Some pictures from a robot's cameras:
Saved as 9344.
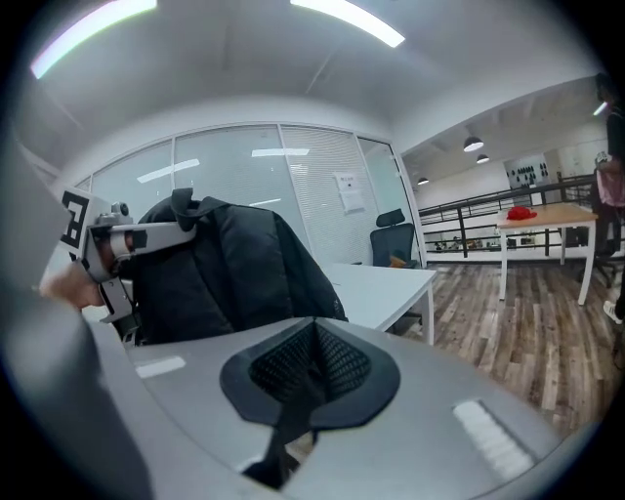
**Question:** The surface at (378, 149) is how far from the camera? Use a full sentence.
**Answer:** In this image, the depth of the surface at (378, 149) is roughly 2.14 metres.

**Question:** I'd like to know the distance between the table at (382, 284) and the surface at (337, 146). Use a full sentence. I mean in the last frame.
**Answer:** Going straight from the table at (382, 284) to the surface at (337, 146) covers 1.79 metres.

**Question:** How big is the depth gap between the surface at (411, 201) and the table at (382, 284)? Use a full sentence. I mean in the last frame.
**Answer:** The surface at (411, 201) is more remote from the camera than the table at (382, 284) by 1.60 metres.

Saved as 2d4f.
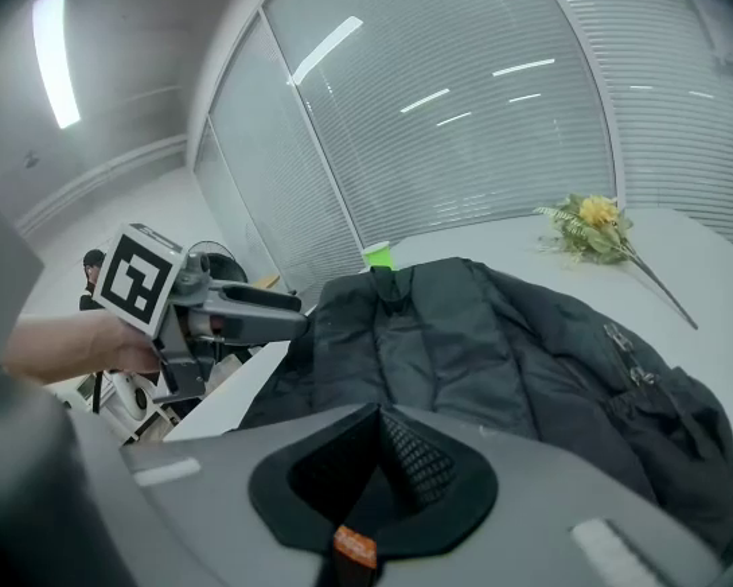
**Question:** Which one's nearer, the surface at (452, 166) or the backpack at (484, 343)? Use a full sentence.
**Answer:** From the camera's viewpoint, the closer of the surface at (452, 166) and the backpack at (484, 343) is the backpack at (484, 343).

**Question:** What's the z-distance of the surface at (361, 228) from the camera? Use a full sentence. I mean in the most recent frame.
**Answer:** The estimated depth of the surface at (361, 228) from the camera is 1.04 metres.

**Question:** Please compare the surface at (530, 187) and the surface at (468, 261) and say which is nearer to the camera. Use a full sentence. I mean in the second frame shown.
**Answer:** Between the surface at (530, 187) and the surface at (468, 261), the one that comes first in depth is the surface at (468, 261).

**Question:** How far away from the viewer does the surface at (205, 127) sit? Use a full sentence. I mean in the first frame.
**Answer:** From the lens, the surface at (205, 127) is about 1.03 metres away.

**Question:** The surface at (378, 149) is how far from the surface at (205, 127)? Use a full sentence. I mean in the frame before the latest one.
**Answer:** Between the surface at (205, 127) and the surface at (378, 149), the distance is 2.48 metres.

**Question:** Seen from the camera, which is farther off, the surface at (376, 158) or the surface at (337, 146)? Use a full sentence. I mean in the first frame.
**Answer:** Checking the surface at (376, 158) against the surface at (337, 146), the farther from the camera turns out to be the surface at (376, 158).

